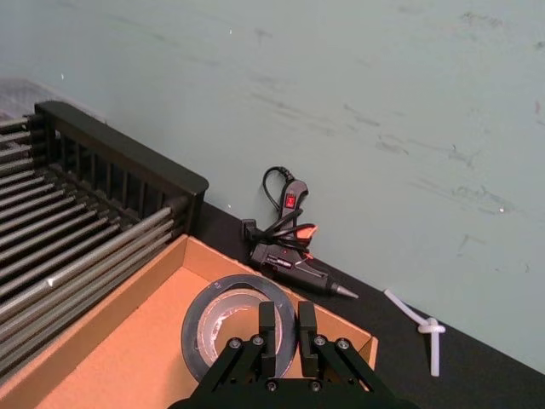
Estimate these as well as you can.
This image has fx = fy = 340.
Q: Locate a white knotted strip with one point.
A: (424, 327)
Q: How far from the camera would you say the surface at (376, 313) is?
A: Around 37.2cm
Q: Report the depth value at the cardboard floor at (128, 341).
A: Around 26.4cm
